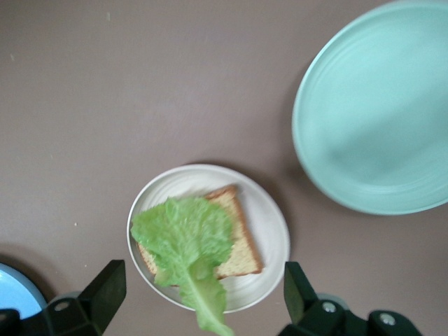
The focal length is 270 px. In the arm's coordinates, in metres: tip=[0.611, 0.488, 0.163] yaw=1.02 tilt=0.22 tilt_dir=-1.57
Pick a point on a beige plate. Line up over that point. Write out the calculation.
Beige plate: pixel (268, 230)
Where the gripper would land: (240, 189)
Error right in the picture ~ 0.034 m
Error up in the picture ~ -0.052 m
Picture right, in the arm's axes = (cos(yaw), sin(yaw)) = (cos(1.02), sin(1.02)) = (0.523, 0.852)
Picture up, in the arm's axes = (-sin(yaw), cos(yaw)) = (-0.852, 0.523)
Move = error right * picture right + error up * picture up = 0.034 * (0.523, 0.852) + (-0.052) * (-0.852, 0.523) = (0.062, 0.002) m
Target = tip + move = (0.611, 0.488) + (0.062, 0.002) = (0.673, 0.490) m
Distance to move = sqrt(0.062**2 + 0.002**2) = 0.062 m
Lined up already (within 0.02 m)? 0.062 >= 0.02, so no
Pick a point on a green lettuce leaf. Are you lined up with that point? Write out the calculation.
Green lettuce leaf: pixel (184, 234)
Where the gripper would land: (240, 189)
Error right in the picture ~ -0.059 m
Error up in the picture ~ -0.045 m
Picture right, in the arm's axes = (cos(yaw), sin(yaw)) = (cos(1.02), sin(1.02)) = (0.523, 0.852)
Picture up, in the arm's axes = (-sin(yaw), cos(yaw)) = (-0.852, 0.523)
Move = error right * picture right + error up * picture up = -0.059 * (0.523, 0.852) + (-0.045) * (-0.852, 0.523) = (0.007, -0.074) m
Target = tip + move = (0.611, 0.488) + (0.007, -0.074) = (0.618, 0.414) m
Distance to move = sqrt(0.007**2 + (-0.074)**2) = 0.074 m
Lined up (within 0.02 m)? 0.074 >= 0.02, so no
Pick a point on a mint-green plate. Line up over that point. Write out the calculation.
Mint-green plate: pixel (370, 126)
Where the gripper would land: (240, 189)
Error right in the picture ~ 0.136 m
Error up in the picture ~ 0.073 m
Picture right, in the arm's axes = (cos(yaw), sin(yaw)) = (cos(1.02), sin(1.02)) = (0.523, 0.852)
Picture up, in the arm's axes = (-sin(yaw), cos(yaw)) = (-0.852, 0.523)
Move = error right * picture right + error up * picture up = 0.136 * (0.523, 0.852) + 0.073 * (-0.852, 0.523) = (0.009, 0.154) m
Target = tip + move = (0.611, 0.488) + (0.009, 0.154) = (0.620, 0.642) m
Distance to move = sqrt(0.009**2 + 0.154**2) = 0.154 m
Lined up already (within 0.02 m)? 0.154 >= 0.02, so no
